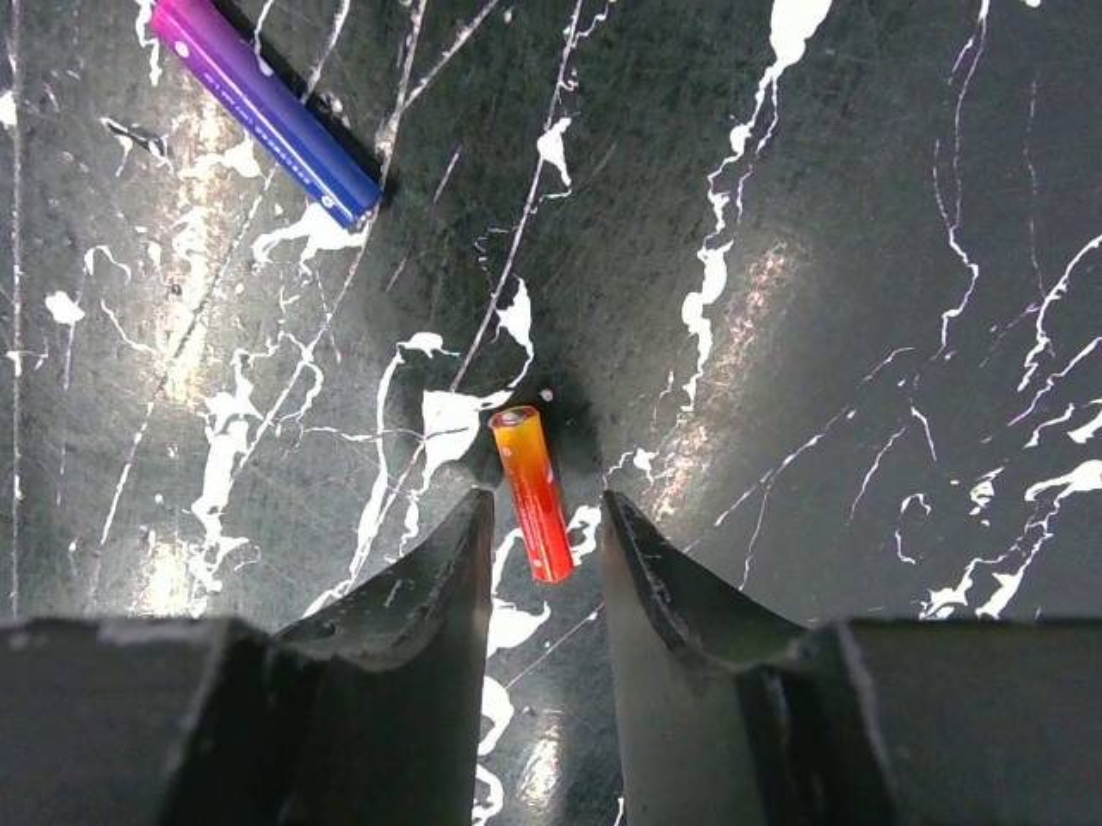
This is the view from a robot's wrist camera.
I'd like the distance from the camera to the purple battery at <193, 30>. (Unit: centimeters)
10.6cm.
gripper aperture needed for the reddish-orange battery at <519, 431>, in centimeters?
1.0cm.
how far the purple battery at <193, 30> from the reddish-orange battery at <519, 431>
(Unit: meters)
0.090m.
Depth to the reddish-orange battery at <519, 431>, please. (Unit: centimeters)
14.3cm.
